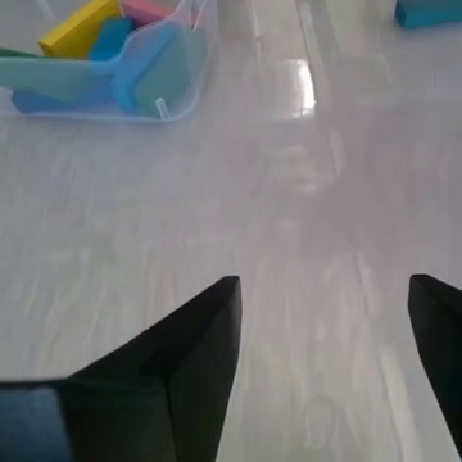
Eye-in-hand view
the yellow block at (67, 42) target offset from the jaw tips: left 17.6 cm / up 8.0 cm / forward 25.3 cm
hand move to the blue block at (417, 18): right 10.5 cm / up 10.2 cm / forward 30.1 cm
